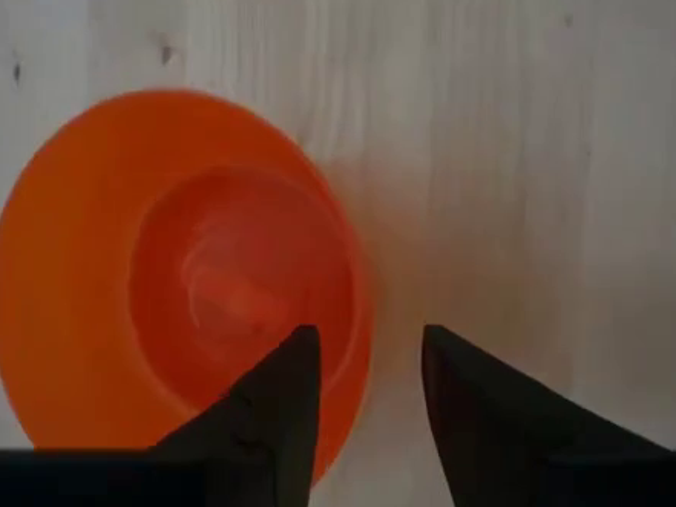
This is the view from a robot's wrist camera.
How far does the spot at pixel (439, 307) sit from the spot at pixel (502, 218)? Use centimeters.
3.3
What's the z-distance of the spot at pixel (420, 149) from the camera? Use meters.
0.154
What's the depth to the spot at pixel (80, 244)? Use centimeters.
15.0
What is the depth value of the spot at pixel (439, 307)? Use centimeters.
15.5
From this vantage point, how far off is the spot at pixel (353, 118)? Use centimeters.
16.1
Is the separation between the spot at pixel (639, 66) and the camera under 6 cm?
no
